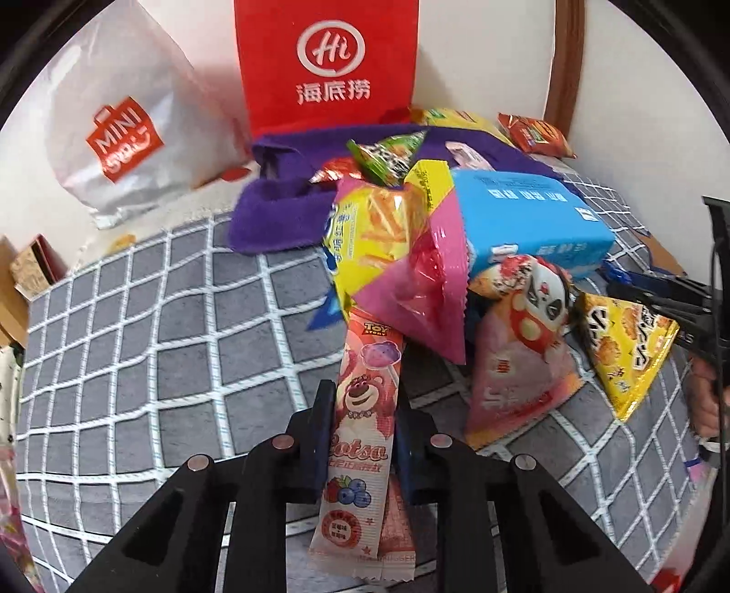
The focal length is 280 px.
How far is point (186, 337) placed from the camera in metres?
0.151

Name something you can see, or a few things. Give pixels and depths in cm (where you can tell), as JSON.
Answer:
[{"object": "white Miniso bag", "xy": [127, 132]}, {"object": "panda packet", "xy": [524, 356], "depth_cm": 10.5}, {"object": "red Hi bag", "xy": [329, 63]}, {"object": "long pink Lotso snack packet", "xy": [365, 410], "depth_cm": 9.8}]

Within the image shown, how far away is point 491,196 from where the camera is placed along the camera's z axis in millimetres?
144

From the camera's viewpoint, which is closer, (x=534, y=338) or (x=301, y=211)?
(x=534, y=338)

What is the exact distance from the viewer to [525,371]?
0.106 metres

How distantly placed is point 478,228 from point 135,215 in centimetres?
39.3

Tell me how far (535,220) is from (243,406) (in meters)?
0.194

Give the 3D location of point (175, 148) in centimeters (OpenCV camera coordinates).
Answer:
(-21.7, -19.9, 23.2)

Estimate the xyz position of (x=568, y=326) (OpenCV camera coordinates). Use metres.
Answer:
(0.146, 0.007, 0.157)

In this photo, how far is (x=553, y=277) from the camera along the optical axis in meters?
0.117

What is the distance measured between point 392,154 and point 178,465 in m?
0.279

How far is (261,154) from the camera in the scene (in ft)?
0.960

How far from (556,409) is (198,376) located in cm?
20.2

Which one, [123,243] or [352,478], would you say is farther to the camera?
[123,243]

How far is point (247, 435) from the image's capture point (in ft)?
0.393

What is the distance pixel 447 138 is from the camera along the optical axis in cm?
33.4

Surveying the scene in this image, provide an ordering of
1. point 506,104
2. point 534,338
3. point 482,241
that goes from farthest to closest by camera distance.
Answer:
point 506,104 > point 482,241 > point 534,338

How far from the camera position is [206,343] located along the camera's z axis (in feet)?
0.494
